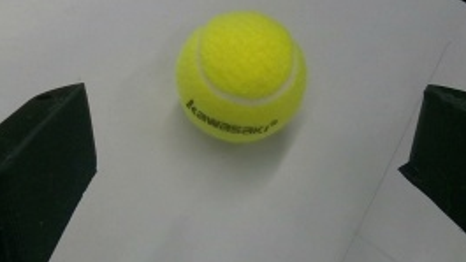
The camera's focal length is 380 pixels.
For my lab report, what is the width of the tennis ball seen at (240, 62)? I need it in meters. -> 0.063 meters, roughly.
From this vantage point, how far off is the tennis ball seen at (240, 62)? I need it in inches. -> About 6.7 inches from the camera.
